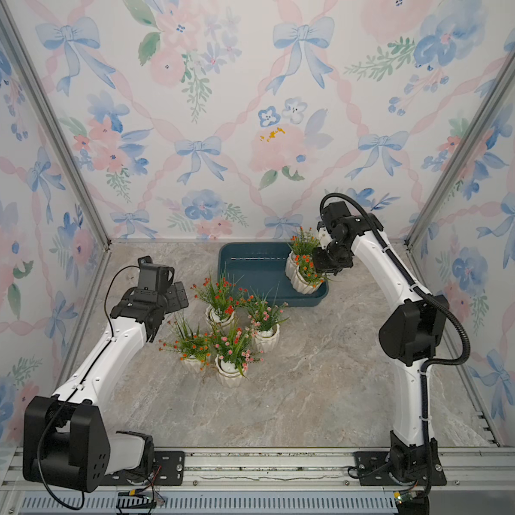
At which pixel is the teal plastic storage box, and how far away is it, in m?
(258, 268), 1.153 m
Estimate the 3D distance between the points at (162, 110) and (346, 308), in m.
0.819
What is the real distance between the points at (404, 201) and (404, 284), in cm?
66.8
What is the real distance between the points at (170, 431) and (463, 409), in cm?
76.9
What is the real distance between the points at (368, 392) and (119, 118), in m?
1.036
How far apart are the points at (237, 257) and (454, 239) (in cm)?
71.5
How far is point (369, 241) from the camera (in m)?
0.658
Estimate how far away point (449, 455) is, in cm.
79.3
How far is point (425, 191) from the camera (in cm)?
109.6
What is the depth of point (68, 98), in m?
0.866
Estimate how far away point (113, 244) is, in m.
1.252
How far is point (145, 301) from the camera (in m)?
0.652
